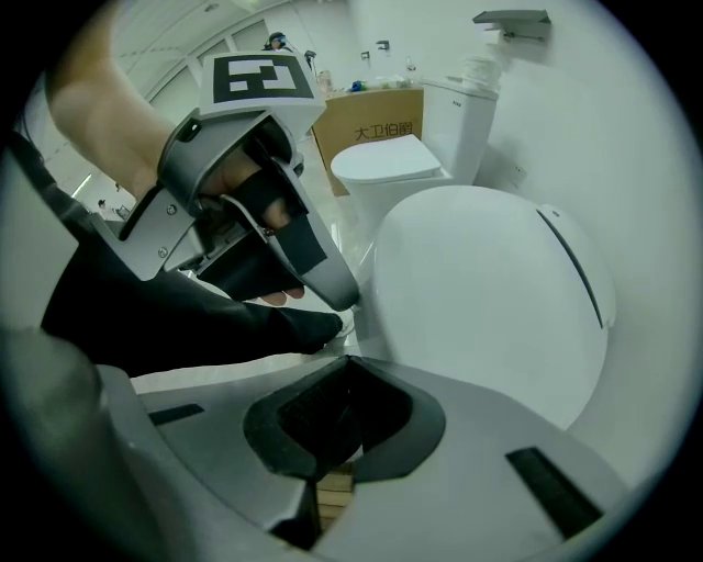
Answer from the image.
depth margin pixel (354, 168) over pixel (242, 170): 532 millimeters
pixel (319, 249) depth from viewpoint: 96 millimeters
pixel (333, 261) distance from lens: 104 millimeters
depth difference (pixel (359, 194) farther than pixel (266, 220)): 560 millimeters
